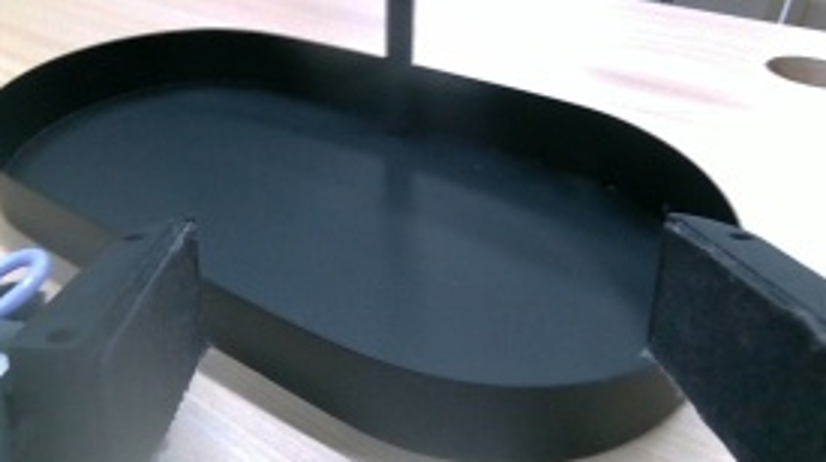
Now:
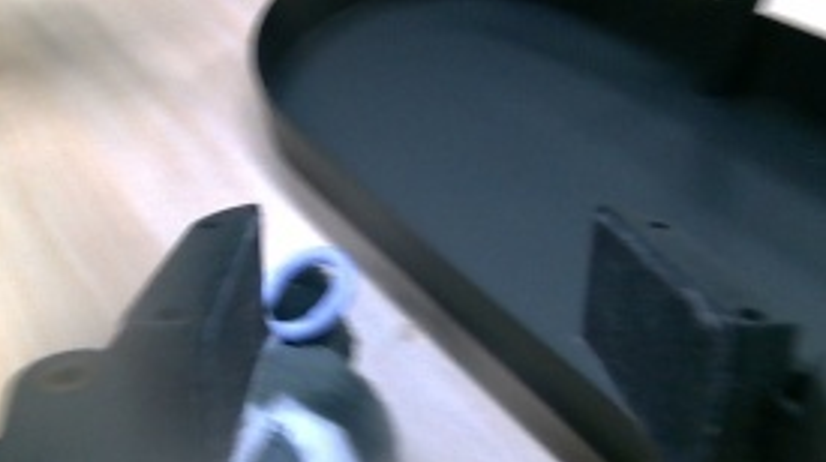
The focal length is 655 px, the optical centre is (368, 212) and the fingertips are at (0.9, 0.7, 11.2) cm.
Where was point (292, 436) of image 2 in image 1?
out of view
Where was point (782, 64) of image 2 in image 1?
[441, 104]
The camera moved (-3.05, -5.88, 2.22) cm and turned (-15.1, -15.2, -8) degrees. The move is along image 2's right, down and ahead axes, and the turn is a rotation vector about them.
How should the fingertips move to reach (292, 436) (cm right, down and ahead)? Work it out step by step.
Same point in image 1: out of view, so can't triangulate
Depth by eye ≈ 12.5 cm
Right of the camera = (x - centre x) × depth / focal length = (292 - 368) × 12.5 / 655 = -1.5 cm
Down from the camera = (y - centre y) × depth / focal length = (436 - 212) × 12.5 / 655 = 4.3 cm
From the fingertips = (right, down, depth) - fingertips = (-1.5, 4.3, 12.5) - (0.9, 0.7, 11.2) = (-2.4, 3.6, 1.3) cm
Between the fingers? no
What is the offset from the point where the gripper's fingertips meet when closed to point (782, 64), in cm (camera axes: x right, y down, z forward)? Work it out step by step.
Same point in image 1: (441, 104)
Lens distortion: small
With the camera's turn undone = (441, 104) rotated by (15.1, 15.2, 8) degrees = (673, -75)
Parallax in y = -75 - 64 = -139 px
Pixels from centre = -75 - 212 = -287 px
Depth = (focal length × move down - pixels from centre × move ahead) / parallax = (655 × (-5.88) - (-287) × 2.22) / (-139) = (-3851.4 - (-637.14)) / (-139) = -3214.26 / (-139) = 23.1 cm
Right of the camera = (x - centre x) × depth / focal length = (782 - 368) × 23.1 / 655 = 14.6 cm
Down from the camera = (y - centre y) × depth / focal length = (64 - 212) × 23.1 / 655 = -5.2 cm
From the fingertips = (right, down, depth) - fingertips = (14.6, -5.2, 23.1) - (0.9, 0.7, 11.2) = (13.7, -5.9, 11.9) cm
Between the fingers? no
